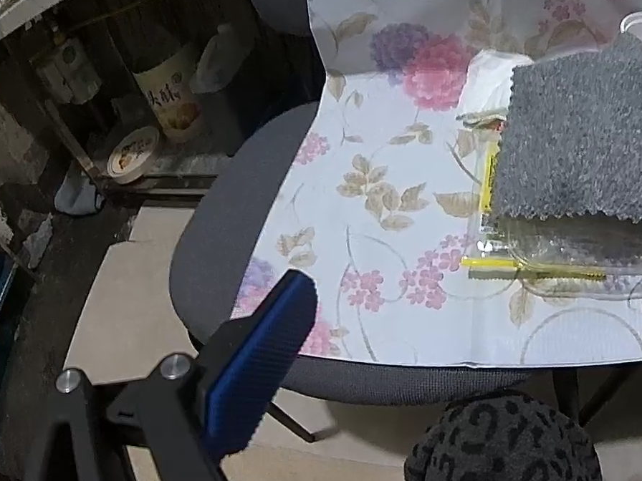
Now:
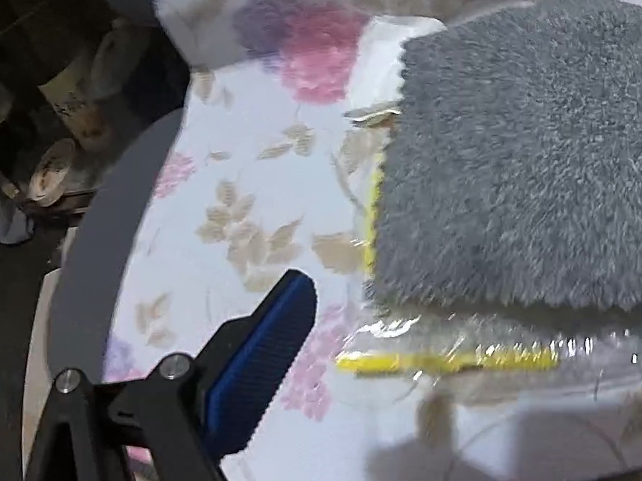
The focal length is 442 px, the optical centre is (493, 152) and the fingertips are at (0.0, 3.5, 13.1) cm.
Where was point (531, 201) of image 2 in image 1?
[597, 160]
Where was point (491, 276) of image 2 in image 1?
[571, 200]
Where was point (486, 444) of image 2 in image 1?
[555, 326]
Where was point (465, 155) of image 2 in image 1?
[557, 136]
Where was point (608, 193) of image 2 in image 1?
out of view
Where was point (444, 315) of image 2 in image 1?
[536, 234]
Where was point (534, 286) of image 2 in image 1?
[597, 204]
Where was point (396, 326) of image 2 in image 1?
[501, 243]
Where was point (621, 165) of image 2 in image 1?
out of view
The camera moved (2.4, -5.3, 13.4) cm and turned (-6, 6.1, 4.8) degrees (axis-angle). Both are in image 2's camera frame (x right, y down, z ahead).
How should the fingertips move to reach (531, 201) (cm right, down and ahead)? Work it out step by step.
Same point in image 1: (597, 160)
Lens distortion: small
Without the rotation = (597, 160) rotated by (6, -6.1, -4.8) degrees = (547, 107)
Disparity in y = 107 − 201 = -94 px
Pixels from centre = 107 − 152 = -45 px
Depth = (focal length × move down − pixels from centre × move ahead) / disparity = (442 × (-5.3) − (-45) × 13.4) / (-94) = (-2342.6 − (-603)) / (-94) = -1739.6 / (-94) = 18.5 cm
Right of the camera = (x − centre x) × depth / focal length = (531 − 493) × 18.5 / 442 = 1.6 cm
Down from the camera = (y − centre y) × depth / focal length = (201 − 152) × 18.5 / 442 = 2.1 cm
Offset = (right, down, depth) − fingertips = (1.6, 2.1, 18.5) − (0.0, 3.5, 13.1) = (1.6, -1.4, 5.4) cm
Between the fingers? no
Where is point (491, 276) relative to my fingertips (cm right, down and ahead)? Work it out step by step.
Same point in image 1: (571, 200)
Lens distortion: small
Without the rotation = (571, 200) rotated by (6, -6.1, -4.8) degrees = (525, 149)
Disparity in y = 149 − 276 = -127 px
Pixels from centre = 149 − 152 = -3 px
Depth = (focal length × move down − pixels from centre × move ahead) / disparity = (442 × (-5.3) − (-3) × 13.4) / (-127) = (-2342.6 − (-40.2)) / (-127) = -2302.4 / (-127) = 18.1 cm
Right of the camera = (x − centre x) × depth / focal length = (491 − 493) × 18.1 / 442 = -0.1 cm
Down from the camera = (y − centre y) × depth / focal length = (276 − 152) × 18.1 / 442 = 5.1 cm
Offset = (right, down, depth) − fingertips = (-0.1, 5.1, 18.1) − (0.0, 3.5, 13.1) = (-0.1, 1.6, 5.0) cm
Between the fingers? no
